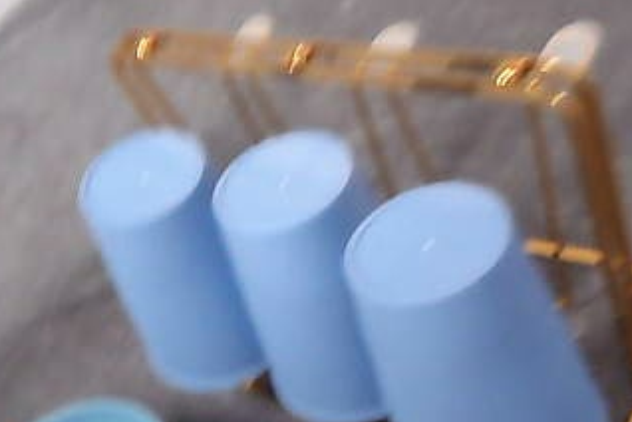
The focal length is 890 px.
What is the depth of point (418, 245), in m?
0.291
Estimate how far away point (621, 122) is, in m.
0.493
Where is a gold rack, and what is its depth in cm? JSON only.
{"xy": [551, 80], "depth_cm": 27.5}
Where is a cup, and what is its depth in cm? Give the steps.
Position in the image: (497, 413)
Opposite edges: (382, 395), (558, 310)
Apparent size = sqrt((558 - 382)^2 + (395 - 310)^2) = 195 px
Physical size ≈ 6.7 cm
Depth = focal length * physical size / apparent size = 890 * 6.7 / 195 = 30.6 cm
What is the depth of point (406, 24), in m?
0.634
